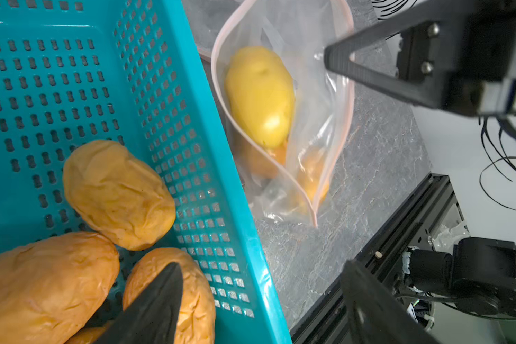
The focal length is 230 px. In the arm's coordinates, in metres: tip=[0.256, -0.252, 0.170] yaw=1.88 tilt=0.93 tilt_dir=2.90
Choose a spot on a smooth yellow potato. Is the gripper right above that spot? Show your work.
Smooth yellow potato: at (116, 192)
Where the gripper would land: (166, 243)
Offset right in the picture: about -0.050 m
Offset up in the picture: about 0.038 m
Picture right, in the arm's axes = (cos(yaw), sin(yaw)) = (cos(1.88), sin(1.88)) = (-0.304, 0.953)
Picture up, in the arm's axes = (-sin(yaw), cos(yaw)) = (-0.953, -0.304)
Move = offset right * picture right + offset up * picture up = -0.050 * (-0.304, 0.953) + 0.038 * (-0.953, -0.304) = (-0.021, -0.059) m
Goal = tip + move = (0.256, -0.252) + (-0.021, -0.059) = (0.235, -0.311) m
Distance to move = sqrt((-0.021)^2 + (-0.059)^2) = 0.063 m
Lined up (within 0.02 m)? 0.063 >= 0.02, so no
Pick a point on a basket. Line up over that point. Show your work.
Basket: at (65, 62)
Where the gripper would land: (166, 243)
Offset right in the picture: about -0.100 m
Offset up in the picture: about 0.145 m
Picture right, in the arm's axes = (cos(yaw), sin(yaw)) = (cos(1.88), sin(1.88)) = (-0.304, 0.953)
Picture up, in the arm's axes = (-sin(yaw), cos(yaw)) = (-0.953, -0.304)
Move = offset right * picture right + offset up * picture up = -0.100 * (-0.304, 0.953) + 0.145 * (-0.953, -0.304) = (-0.108, -0.139) m
Goal = tip + move = (0.256, -0.252) + (-0.108, -0.139) = (0.148, -0.391) m
Distance to move = sqrt((-0.108)^2 + (-0.139)^2) = 0.176 m
Already lined up (within 0.02 m)? 0.176 >= 0.02, so no
